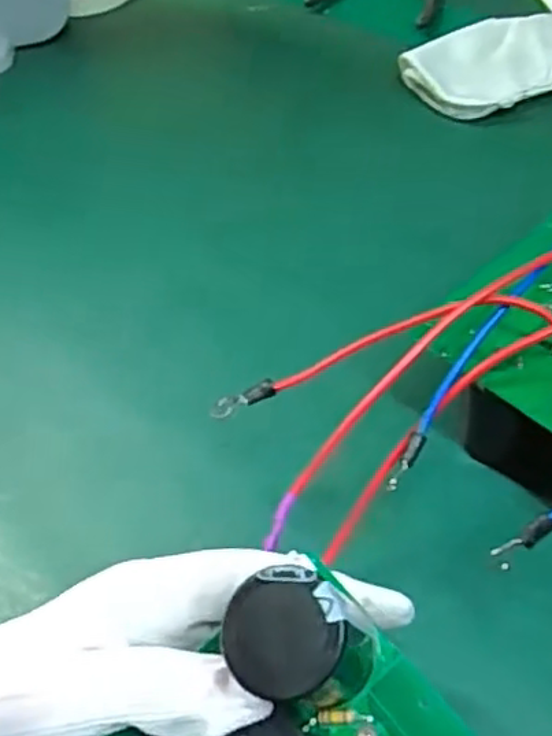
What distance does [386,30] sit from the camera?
2.094 ft

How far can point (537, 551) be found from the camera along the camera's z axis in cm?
33.7

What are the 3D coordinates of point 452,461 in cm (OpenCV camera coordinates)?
(8.1, 4.2, 36.8)

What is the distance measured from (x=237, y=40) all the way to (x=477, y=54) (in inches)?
8.44

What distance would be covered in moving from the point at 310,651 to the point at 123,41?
60.1cm

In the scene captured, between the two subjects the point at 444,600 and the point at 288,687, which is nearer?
the point at 288,687

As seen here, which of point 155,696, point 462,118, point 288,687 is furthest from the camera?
point 462,118

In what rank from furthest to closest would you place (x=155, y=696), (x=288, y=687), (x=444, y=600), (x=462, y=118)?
1. (x=462, y=118)
2. (x=444, y=600)
3. (x=155, y=696)
4. (x=288, y=687)

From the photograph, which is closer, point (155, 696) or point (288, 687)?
point (288, 687)

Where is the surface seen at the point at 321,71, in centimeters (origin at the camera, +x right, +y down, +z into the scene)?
(3.7, -23.7, 64.2)

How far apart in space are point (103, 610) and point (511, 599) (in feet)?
0.541

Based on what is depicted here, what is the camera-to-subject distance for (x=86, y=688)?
0.239 metres

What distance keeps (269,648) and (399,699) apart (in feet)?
0.192

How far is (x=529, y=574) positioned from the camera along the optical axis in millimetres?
334

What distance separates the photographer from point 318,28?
659 mm

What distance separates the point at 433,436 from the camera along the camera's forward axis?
1.225 ft

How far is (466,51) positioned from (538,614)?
1.317ft

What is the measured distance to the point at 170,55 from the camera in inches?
26.60

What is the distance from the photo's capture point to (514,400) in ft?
1.053

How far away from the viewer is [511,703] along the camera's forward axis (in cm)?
30.5

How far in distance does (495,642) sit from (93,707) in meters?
0.163

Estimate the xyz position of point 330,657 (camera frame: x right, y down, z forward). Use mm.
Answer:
(15, 77, 218)
